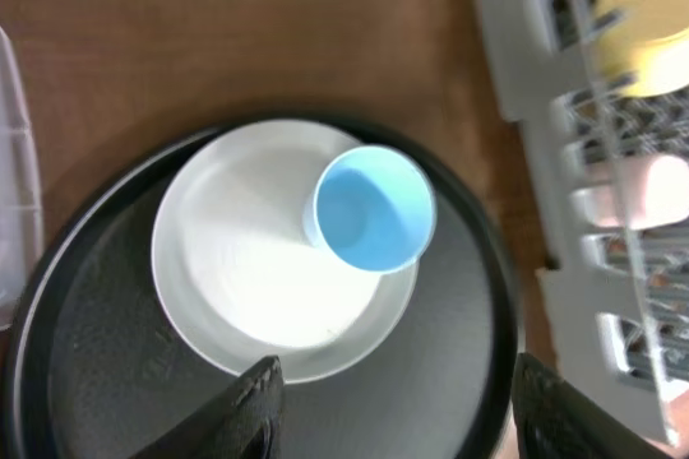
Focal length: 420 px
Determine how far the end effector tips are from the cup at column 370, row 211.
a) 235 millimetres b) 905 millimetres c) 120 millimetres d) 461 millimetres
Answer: a
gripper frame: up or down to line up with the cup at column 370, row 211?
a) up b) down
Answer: b
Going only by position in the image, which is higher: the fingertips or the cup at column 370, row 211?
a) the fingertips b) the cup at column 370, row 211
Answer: b
